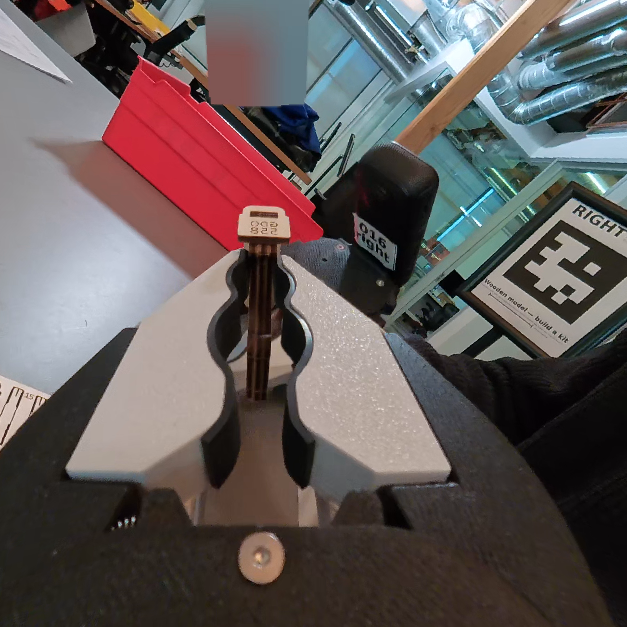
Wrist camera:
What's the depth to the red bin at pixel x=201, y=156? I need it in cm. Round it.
43 cm.
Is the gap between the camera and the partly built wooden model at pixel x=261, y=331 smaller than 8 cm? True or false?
False.
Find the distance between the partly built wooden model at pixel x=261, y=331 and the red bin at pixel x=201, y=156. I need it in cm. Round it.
36 cm.
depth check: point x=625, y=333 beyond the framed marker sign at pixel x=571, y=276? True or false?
False.
